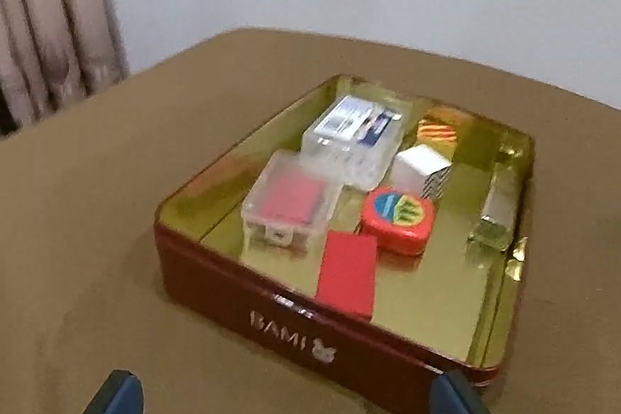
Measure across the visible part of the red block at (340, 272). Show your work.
True span ≈ 2.9 cm
Endpoints: (320, 268), (374, 279)
Apparent span = √((374 - 320)² + (279 - 268)²) = 55 px
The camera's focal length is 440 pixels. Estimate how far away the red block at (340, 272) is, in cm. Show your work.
Distance = focal length × true span / apparent span = 440 × 2.9 / 55 = 23.2 cm
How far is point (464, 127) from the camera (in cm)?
31.8
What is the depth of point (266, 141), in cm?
28.2
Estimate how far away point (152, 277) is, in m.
0.25
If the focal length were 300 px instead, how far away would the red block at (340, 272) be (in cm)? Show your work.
Distance = focal length × true span / apparent span = 300 × 2.9 / 55 = 15.8 cm
